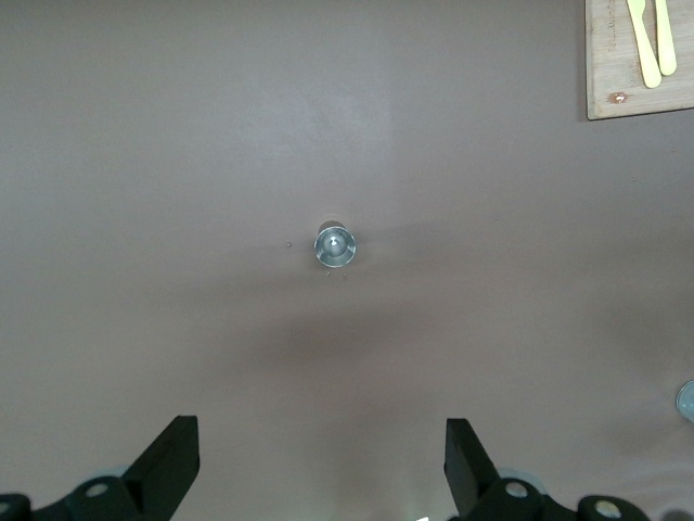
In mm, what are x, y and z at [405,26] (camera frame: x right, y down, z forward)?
(72, -315, 552)

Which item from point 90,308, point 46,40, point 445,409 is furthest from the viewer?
point 445,409

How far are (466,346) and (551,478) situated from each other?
29.3cm

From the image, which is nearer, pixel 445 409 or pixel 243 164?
pixel 243 164

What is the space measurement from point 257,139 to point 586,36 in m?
0.468

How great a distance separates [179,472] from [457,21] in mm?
607

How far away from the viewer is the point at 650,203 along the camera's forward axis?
62.5 cm

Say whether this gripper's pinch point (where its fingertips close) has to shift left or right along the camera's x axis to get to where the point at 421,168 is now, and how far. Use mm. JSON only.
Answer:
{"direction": "right", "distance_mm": 110}

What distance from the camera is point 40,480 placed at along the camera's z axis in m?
0.649

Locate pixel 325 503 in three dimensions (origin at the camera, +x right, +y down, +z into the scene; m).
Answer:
(-0.041, 0.395, 0.692)

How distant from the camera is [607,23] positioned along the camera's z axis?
0.552 meters

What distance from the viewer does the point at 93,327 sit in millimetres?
605

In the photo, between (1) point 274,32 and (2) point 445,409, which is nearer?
(1) point 274,32

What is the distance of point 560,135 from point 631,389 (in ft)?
1.425

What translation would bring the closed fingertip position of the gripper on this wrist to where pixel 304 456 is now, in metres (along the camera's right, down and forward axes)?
(-0.064, 0.245, 0.507)

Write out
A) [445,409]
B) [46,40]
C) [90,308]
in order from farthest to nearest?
[445,409] > [90,308] > [46,40]

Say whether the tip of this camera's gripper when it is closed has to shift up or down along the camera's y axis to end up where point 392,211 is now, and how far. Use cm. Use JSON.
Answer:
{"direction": "up", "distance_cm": 13.9}

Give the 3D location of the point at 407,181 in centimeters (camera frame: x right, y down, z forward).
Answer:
(8.0, -11.7, 59.4)

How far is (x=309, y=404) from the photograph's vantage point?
0.653 meters

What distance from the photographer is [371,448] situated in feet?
2.222

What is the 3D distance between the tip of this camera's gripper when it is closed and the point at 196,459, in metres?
0.050

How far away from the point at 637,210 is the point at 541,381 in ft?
0.987

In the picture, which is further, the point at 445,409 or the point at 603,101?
the point at 445,409

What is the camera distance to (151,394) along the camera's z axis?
632mm

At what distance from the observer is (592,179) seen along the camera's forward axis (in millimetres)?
612

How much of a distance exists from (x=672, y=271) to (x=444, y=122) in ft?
1.425

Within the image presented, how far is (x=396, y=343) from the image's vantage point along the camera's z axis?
0.644 meters
